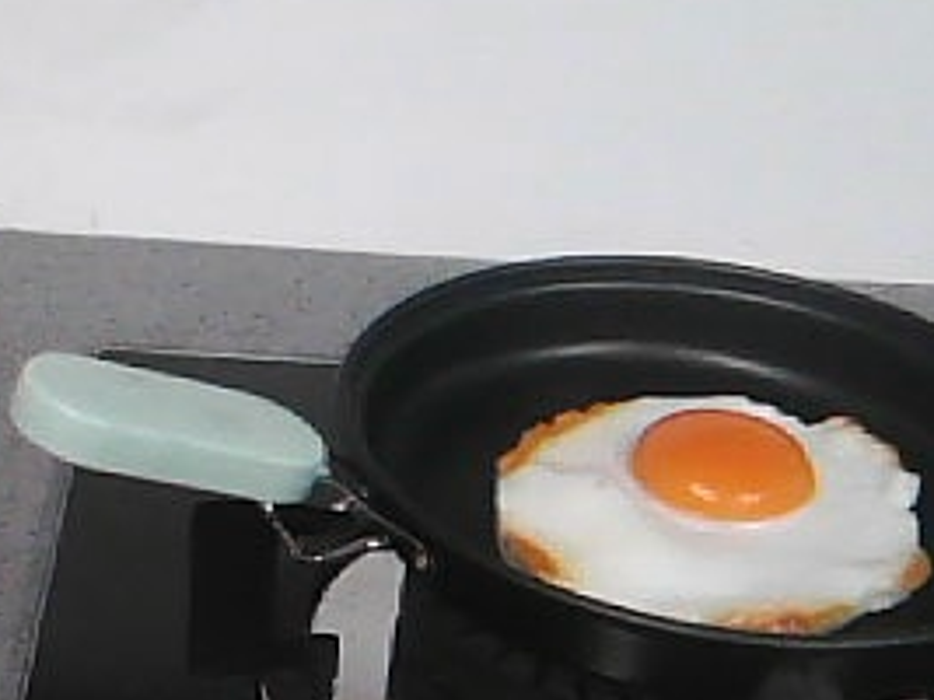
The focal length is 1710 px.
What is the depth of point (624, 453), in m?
0.399
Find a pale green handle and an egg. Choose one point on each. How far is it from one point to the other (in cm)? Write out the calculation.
Pale green handle: pixel (106, 414), depth ~ 32.0 cm
Egg: pixel (697, 509), depth ~ 37.8 cm
Offset across the image ~ 12.8 cm
Depth offset = 37.8 - 32.0 = 5.8 cm
Total distance = sqrt(offset across the image**2 + depth offset**2) = sqrt(12.8**2 + 5.8**2) = 14.1 cm
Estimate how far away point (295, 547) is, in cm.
39.2
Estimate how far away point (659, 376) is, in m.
0.456
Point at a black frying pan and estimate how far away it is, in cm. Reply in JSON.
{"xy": [512, 344], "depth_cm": 45.5}
